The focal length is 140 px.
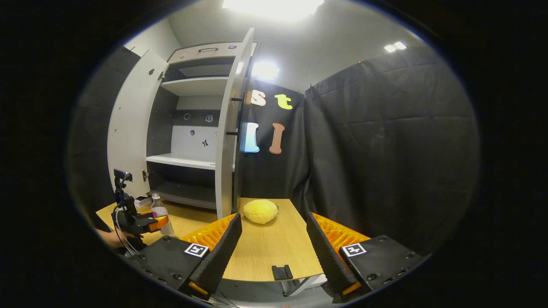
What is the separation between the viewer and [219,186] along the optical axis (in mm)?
307

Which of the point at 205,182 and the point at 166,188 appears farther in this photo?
the point at 205,182

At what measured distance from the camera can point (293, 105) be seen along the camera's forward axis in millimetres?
1452

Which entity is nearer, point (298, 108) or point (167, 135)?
point (167, 135)

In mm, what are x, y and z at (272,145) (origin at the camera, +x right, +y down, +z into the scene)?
(-9, -85, 1225)

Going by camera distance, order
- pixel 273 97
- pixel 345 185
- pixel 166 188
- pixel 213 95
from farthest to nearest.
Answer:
1. pixel 273 97
2. pixel 345 185
3. pixel 213 95
4. pixel 166 188

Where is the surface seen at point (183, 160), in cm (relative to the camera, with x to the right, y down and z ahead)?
(-46.0, 3.3, 58.8)

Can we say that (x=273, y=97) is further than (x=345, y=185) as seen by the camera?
Yes

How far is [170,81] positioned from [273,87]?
3.677ft

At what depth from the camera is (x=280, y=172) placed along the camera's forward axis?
126.9 centimetres

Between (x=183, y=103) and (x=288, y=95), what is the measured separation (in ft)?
3.74

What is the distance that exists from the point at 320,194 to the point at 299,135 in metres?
0.71

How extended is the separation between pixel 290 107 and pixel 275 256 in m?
1.48

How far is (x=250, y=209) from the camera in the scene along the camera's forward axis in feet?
2.20

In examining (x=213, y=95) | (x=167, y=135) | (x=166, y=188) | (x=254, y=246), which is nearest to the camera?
(x=254, y=246)

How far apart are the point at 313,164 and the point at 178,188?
3.549 feet

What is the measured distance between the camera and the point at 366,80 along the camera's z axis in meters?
0.69

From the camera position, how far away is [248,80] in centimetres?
48.9

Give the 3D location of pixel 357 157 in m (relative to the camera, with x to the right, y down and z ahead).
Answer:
(0.566, 0.022, 0.810)

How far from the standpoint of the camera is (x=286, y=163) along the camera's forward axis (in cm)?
130.9

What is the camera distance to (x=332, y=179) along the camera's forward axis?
979 mm

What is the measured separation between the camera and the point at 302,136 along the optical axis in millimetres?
1386

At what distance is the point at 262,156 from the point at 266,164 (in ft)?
0.28
